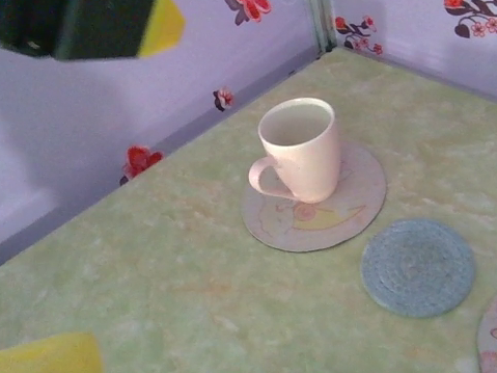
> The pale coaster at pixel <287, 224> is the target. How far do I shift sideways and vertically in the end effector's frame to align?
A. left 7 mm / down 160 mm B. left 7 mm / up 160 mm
A.
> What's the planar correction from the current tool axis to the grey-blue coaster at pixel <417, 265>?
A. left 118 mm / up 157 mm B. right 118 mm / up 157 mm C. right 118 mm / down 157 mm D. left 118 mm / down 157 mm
C.
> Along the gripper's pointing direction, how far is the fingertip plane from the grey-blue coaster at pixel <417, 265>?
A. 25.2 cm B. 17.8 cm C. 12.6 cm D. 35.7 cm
A.
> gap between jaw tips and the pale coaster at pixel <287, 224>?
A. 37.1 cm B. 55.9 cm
A.
